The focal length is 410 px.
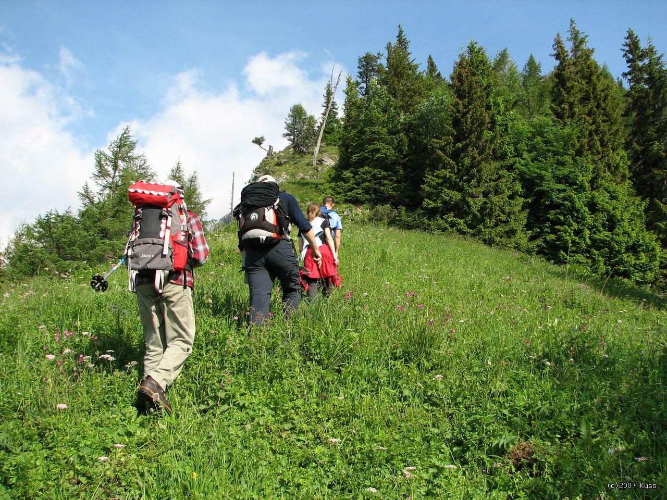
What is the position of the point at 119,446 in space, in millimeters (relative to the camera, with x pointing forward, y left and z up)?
(3043, 1580, -1449)

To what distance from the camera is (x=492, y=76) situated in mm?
33062

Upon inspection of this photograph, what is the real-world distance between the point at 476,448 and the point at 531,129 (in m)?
31.3

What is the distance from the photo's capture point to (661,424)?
3295mm

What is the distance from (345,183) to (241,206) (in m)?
28.0

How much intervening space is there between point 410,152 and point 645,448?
101 ft

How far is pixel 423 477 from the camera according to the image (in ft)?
9.84

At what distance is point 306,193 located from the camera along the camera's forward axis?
37.1 m

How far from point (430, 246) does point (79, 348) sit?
12.0m

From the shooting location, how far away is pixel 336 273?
6305 mm

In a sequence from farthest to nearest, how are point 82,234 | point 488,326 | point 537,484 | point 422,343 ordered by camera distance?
point 82,234, point 488,326, point 422,343, point 537,484

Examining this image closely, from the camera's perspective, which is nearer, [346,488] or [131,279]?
[346,488]

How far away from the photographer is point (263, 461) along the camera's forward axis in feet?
10.2

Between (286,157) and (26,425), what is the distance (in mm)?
69444

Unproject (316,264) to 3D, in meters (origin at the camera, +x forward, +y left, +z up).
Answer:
(6.06, 0.26, -0.22)

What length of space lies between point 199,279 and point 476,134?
23649mm

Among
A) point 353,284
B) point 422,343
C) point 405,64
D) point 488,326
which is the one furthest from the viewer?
point 405,64

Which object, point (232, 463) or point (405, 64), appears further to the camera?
point (405, 64)

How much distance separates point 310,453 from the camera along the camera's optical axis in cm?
321

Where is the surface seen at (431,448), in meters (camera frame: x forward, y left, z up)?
(3.29, -0.78, -1.58)

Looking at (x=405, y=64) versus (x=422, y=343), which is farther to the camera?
(x=405, y=64)

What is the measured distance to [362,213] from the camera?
89.8ft

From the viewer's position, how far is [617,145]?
30219mm
